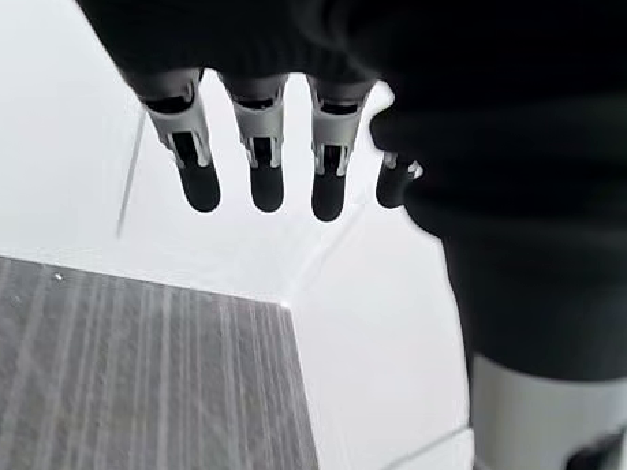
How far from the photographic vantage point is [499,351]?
5.9 cm

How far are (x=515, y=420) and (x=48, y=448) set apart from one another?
2.231 feet

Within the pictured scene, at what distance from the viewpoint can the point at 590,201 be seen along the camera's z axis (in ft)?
0.15

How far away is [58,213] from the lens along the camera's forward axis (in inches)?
27.17

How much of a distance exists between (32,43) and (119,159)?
0.16m

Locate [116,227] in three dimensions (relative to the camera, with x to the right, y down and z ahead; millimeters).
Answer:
(-330, -10, 724)

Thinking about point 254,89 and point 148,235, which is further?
point 148,235

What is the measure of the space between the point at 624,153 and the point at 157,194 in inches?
27.81

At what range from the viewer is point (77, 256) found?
75.4 cm

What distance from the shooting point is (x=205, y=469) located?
61.6 centimetres

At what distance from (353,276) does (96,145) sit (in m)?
0.44

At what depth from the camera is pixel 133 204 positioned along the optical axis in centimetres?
69.9

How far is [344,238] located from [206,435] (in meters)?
0.42

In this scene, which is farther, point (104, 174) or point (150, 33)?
point (104, 174)

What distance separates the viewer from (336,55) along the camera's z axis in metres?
0.08

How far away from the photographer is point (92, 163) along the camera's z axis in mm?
640

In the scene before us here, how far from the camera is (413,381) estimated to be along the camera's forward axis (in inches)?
21.82

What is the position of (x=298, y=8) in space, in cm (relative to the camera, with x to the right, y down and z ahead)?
(-0.2, -3.3, 6.9)

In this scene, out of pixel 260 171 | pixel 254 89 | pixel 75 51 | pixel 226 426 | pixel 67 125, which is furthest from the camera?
pixel 226 426

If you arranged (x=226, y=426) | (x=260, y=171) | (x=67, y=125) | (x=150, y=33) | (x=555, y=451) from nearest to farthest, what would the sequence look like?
1. (x=555, y=451)
2. (x=150, y=33)
3. (x=260, y=171)
4. (x=67, y=125)
5. (x=226, y=426)

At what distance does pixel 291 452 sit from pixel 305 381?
0.490 ft

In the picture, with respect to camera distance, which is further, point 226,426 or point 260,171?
point 226,426

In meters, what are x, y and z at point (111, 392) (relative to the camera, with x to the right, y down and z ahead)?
(-0.317, 0.246, 0.640)
